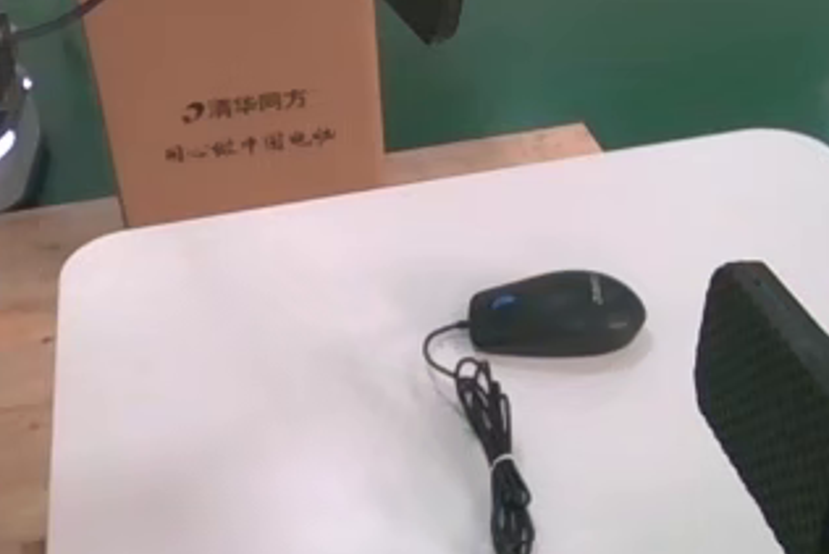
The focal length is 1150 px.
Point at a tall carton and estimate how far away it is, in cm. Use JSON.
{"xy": [237, 85], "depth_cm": 155.2}
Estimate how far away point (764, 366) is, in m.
0.132
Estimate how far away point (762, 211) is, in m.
0.789
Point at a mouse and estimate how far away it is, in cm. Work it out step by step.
Position in the image: (557, 311)
Edge pixels: (468, 315), (644, 315)
Span in pixels = 644 - 468 = 176 px
True span ~ 10.4 cm
Distance from the camera = focal length * true span / span in pixels = 1150 * 10.4 / 176 = 68.0 cm
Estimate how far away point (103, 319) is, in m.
0.743
